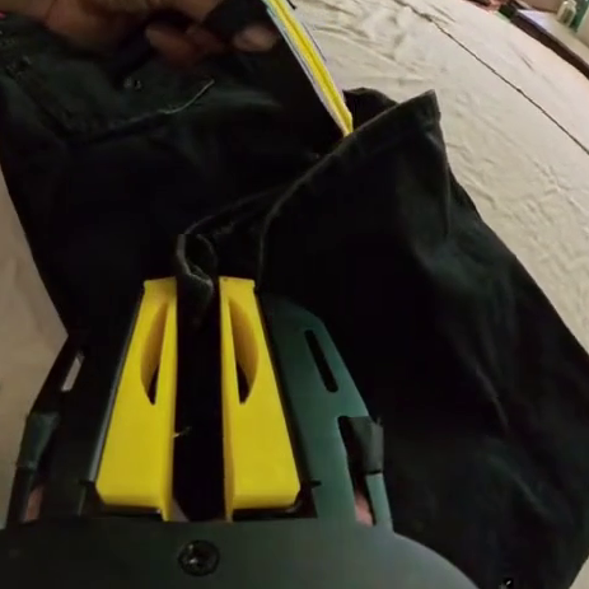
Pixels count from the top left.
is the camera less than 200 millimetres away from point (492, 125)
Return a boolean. False
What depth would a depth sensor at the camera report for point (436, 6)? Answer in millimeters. It's 741 millimetres away.
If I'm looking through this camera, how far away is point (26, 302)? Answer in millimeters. It's about 241 millimetres away.
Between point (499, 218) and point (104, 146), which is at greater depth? It's point (499, 218).
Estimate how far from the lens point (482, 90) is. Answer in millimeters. Looks like 559 millimetres.
